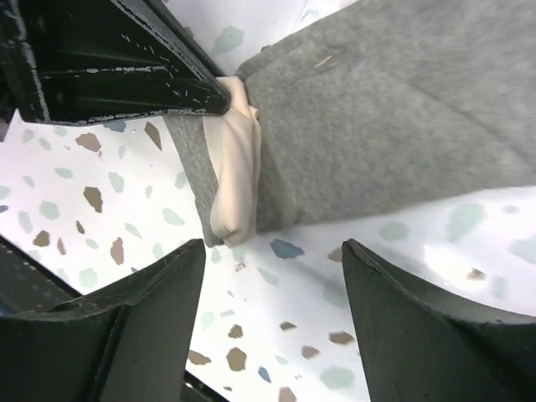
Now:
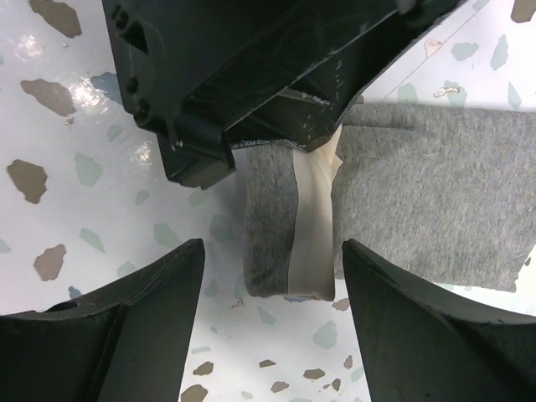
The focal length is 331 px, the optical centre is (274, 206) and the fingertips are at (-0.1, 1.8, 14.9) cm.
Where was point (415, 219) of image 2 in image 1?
[359, 135]
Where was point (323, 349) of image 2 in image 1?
[340, 309]
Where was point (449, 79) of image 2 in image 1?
out of view
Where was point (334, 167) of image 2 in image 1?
[252, 116]
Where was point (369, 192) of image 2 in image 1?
[290, 125]
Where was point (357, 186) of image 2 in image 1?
[274, 125]
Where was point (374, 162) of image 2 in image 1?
[275, 96]
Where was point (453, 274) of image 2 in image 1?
[439, 183]
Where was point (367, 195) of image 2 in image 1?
[290, 129]
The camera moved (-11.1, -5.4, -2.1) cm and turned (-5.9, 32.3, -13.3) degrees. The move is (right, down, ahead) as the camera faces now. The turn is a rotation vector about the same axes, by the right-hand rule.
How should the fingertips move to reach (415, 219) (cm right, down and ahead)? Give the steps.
In image 1: (359, 135)
Lens distortion: small
With the camera's turn undone = (359, 135) rotated by (5.9, -32.3, 13.3) degrees = (188, 97)
Shift in x = 188 - 415 = -227 px
Pixels from centre = 188 - 274 = -86 px
Depth = (focal length · move right - pixels from centre · move ahead) / shift = (331 · (-11.1) - (-86) · (-2.1)) / (-227) = (-3674.1 - 180.6) / (-227) = -3854.7 / (-227) = 17.0 cm
Right of the camera = (x - centre x) · depth / focal length = (415 - 274) · 17.0 / 331 = 7.2 cm
Down from the camera = (y - centre y) · depth / focal length = (219 - 206) · 17.0 / 331 = 0.7 cm
From the fingertips = (right, down, depth) - fingertips = (7.2, 0.7, 17.0) - (-0.1, 1.8, 14.9) = (7.3, -1.1, 2.1) cm
Between the fingers? no
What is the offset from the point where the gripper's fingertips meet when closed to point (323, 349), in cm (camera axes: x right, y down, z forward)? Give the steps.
In image 1: (340, 309)
Lens distortion: small
With the camera's turn undone = (340, 309) rotated by (5.9, -32.3, 13.3) degrees = (126, 268)
Shift in x = 126 - 323 = -197 px
Pixels from centre = 126 - 274 = -148 px
Depth = (focal length · move right - pixels from centre · move ahead) / shift = (331 · (-11.1) - (-148) · (-2.1)) / (-197) = (-3674.1 - 310.8) / (-197) = -3984.9 / (-197) = 20.2 cm
Right of the camera = (x - centre x) · depth / focal length = (323 - 274) · 20.2 / 331 = 3.0 cm
Down from the camera = (y - centre y) · depth / focal length = (349 - 206) · 20.2 / 331 = 8.7 cm
From the fingertips = (right, down, depth) - fingertips = (3.0, 8.7, 20.2) - (-0.1, 1.8, 14.9) = (3.1, 6.9, 5.3) cm
Between the fingers? no
